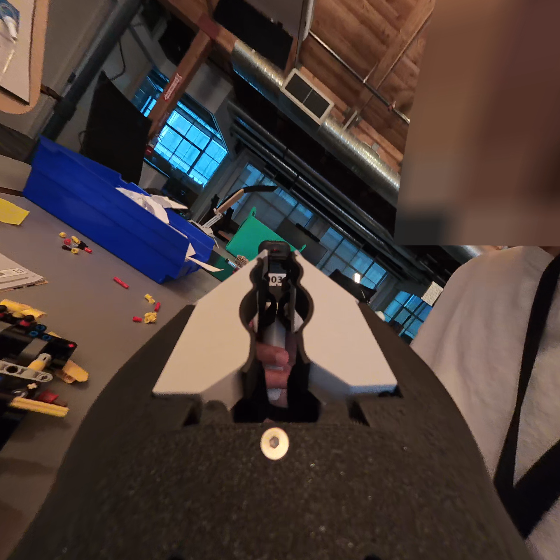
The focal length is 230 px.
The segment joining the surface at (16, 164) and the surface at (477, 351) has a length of 86.7 cm.
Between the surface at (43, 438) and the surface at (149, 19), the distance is 636.4 cm.
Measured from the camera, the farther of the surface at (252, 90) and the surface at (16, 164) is the surface at (252, 90).
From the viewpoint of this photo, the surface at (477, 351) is 26.2 cm away.
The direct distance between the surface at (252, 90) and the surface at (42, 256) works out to 571.8 cm.
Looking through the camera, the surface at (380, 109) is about 346.5 cm away.
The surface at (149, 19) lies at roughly 403.4 cm from the camera.
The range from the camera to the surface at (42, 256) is 29.2 cm.
